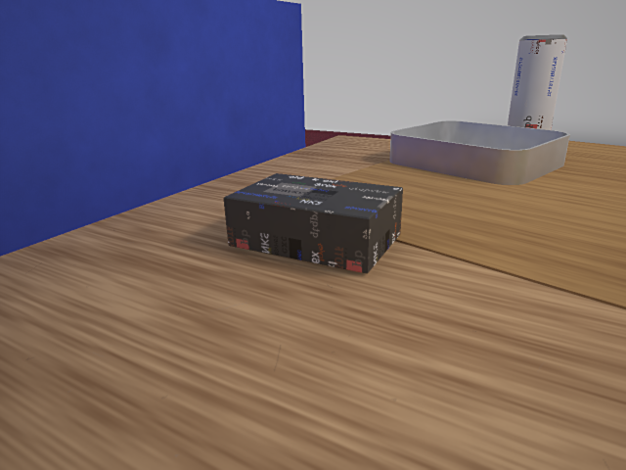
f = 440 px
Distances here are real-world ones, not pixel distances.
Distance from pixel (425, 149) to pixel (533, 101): 185 millimeters
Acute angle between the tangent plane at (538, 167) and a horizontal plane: 90°
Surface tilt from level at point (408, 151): 90°
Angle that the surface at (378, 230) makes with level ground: 90°
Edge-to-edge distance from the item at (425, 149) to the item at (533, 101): 41 millimeters
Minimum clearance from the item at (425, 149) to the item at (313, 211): 167 millimeters
